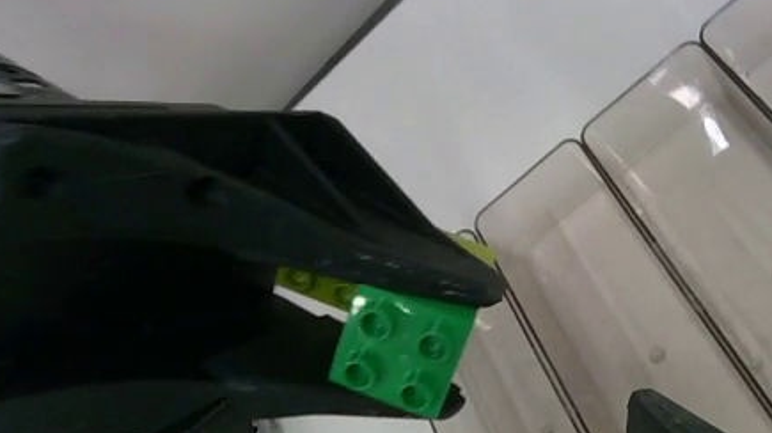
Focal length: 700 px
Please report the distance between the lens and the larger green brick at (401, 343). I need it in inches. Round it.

7 inches

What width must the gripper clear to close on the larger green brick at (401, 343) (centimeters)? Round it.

3 centimeters

